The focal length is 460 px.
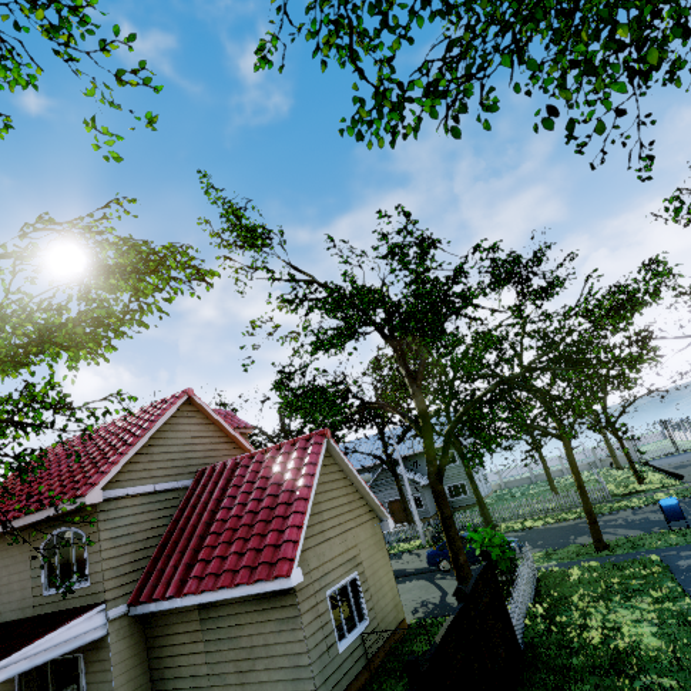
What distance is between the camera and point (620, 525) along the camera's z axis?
75.3ft

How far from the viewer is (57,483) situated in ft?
44.2

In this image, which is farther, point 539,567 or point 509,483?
point 509,483

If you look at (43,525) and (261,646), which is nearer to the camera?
(261,646)

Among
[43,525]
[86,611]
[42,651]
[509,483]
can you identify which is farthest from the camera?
[509,483]

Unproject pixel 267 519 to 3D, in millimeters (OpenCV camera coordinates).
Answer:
(-2100, 4618, 11938)

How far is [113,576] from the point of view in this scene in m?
11.8

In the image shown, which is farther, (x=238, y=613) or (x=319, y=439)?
(x=319, y=439)

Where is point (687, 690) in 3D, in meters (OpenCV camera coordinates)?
(6.09, 6.18, 8.34)

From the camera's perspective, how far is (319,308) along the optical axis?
57.1 ft

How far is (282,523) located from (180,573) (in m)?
3.09

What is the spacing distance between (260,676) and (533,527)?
22.3 metres

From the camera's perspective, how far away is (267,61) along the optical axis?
5.91 metres

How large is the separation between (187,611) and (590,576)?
42.4ft

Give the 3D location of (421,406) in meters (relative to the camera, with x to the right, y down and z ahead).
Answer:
(2.42, 2.02, 14.94)

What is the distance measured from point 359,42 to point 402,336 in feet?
31.8

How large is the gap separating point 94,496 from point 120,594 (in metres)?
2.70

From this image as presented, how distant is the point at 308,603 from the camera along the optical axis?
10748 millimetres

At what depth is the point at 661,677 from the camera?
8.94 metres

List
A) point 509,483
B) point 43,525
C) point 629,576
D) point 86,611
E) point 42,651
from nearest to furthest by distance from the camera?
1. point 42,651
2. point 86,611
3. point 43,525
4. point 629,576
5. point 509,483

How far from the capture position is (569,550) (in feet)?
66.5

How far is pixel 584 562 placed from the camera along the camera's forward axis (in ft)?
59.0

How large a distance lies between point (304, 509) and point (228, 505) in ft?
9.71
